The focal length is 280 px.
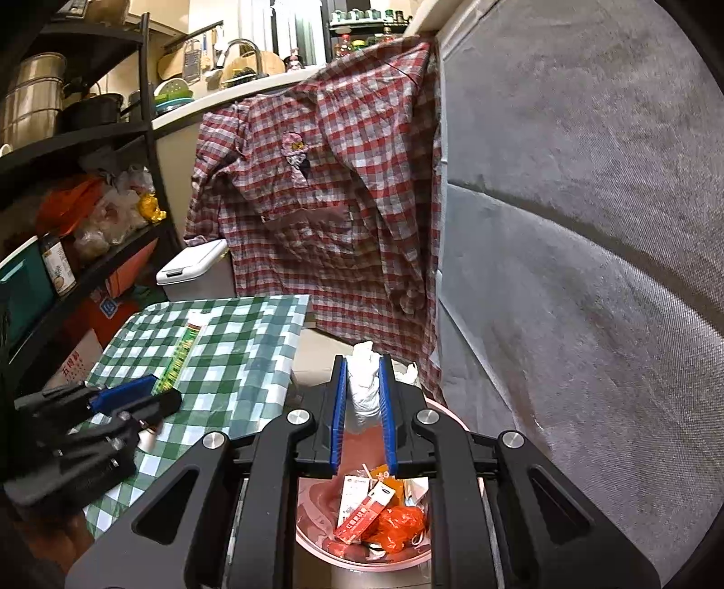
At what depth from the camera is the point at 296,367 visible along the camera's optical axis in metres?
0.813

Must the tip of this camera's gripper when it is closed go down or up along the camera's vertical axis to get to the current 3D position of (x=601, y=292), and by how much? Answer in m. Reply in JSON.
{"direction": "up", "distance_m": 0.039}

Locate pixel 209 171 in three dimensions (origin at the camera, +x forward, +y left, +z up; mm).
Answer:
(669, 450, 371)

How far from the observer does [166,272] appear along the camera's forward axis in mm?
660

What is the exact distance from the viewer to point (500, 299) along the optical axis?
0.832 feet

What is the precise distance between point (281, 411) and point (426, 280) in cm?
36.5

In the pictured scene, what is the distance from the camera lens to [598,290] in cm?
11.6

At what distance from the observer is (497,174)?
0.750 feet

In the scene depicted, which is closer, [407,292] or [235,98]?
[407,292]

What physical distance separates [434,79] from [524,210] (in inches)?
12.58

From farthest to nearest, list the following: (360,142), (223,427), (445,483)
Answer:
1. (360,142)
2. (223,427)
3. (445,483)

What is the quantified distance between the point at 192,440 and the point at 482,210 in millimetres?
448

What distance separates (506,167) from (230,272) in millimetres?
858

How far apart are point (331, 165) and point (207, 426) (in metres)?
0.568

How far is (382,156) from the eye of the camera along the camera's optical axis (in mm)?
445

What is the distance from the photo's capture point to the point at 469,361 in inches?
13.67

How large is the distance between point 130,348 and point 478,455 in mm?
639

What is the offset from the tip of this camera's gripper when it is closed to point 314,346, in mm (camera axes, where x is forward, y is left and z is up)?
(748, 153, -121)

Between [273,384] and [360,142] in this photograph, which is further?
[360,142]

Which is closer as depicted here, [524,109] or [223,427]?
[524,109]

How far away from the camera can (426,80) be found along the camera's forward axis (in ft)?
1.128

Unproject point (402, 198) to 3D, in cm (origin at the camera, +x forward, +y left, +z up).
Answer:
(43.9, -6.8, 16.4)

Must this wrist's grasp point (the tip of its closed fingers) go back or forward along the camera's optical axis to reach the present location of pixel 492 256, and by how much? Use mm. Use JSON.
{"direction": "forward", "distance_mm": 136}

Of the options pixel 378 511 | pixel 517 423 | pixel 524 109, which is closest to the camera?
pixel 524 109

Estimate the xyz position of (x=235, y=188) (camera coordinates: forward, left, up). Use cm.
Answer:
(73.0, 38.2, 32.7)

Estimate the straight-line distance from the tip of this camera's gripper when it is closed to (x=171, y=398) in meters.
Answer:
0.127

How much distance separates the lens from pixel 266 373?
374 mm
